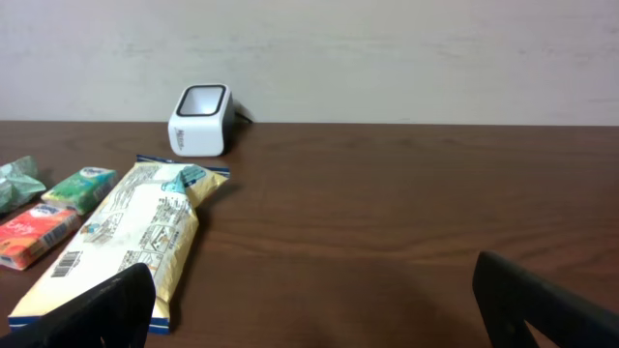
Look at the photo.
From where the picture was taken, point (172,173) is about 36.7 cm away.
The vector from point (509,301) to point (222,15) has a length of 57.7 cm.
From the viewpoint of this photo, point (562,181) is 41.9 cm away.
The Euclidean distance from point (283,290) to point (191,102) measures 36.5 cm.
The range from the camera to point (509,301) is 7.6 cm.
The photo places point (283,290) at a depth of 28.9 cm.
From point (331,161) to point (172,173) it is 23.0 cm.
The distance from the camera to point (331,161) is 48.7 cm.
